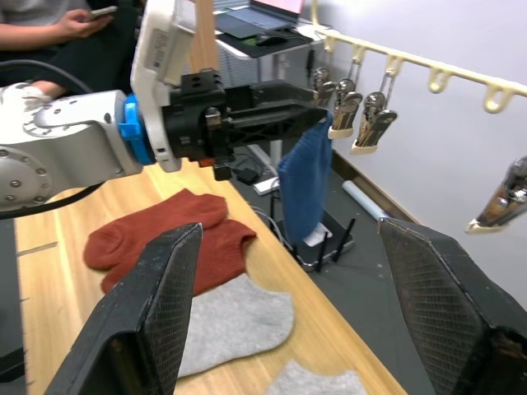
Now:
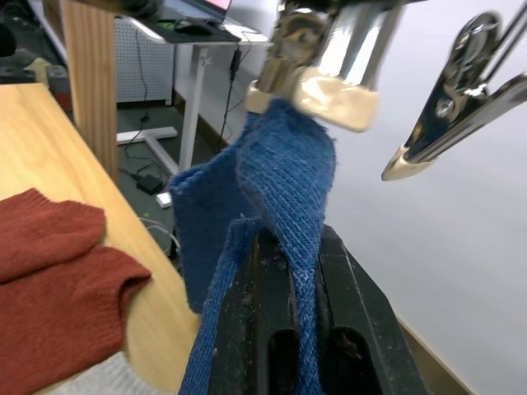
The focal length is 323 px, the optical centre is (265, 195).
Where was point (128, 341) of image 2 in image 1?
[247, 269]
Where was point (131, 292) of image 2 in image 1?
[246, 244]
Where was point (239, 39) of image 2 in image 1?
[311, 40]
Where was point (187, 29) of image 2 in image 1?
[266, 42]
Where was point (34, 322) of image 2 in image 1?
[200, 259]
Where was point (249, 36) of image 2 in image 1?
[320, 35]
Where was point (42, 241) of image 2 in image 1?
[195, 217]
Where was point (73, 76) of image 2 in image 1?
hidden
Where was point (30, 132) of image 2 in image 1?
hidden
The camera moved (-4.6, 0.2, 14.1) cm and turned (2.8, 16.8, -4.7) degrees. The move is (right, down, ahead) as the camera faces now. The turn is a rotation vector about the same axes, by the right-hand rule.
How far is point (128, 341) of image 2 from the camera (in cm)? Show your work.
Match in image 1: (247, 269)
Lens distortion: small
Corrected for the turn = (247, 269) rotated by (-2.8, -16.8, 4.7) degrees = (139, 285)
Disparity in y = 285 − 341 = -56 px
Pixels from centre = 285 − 195 = 90 px
Depth = (focal length × move down − pixels from centre × move ahead) / disparity = (323 × 0.2 − 90 × 14.1) / (-56) = (64.6 − 1269) / (-56) = -1204.4 / (-56) = 21.5 cm
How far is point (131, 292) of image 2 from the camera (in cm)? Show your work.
Match in image 1: (246, 244)
Lens distortion: small
Corrected for the turn = (246, 244) rotated by (-2.8, -16.8, 4.7) degrees = (141, 258)
Disparity in y = 258 − 292 = -34 px
Pixels from centre = 258 − 195 = 63 px
Depth = (focal length × move down − pixels from centre × move ahead) / disparity = (323 × 0.2 − 63 × 14.1) / (-34) = (64.6 − 888.3) / (-34) = -823.7 / (-34) = 24.2 cm
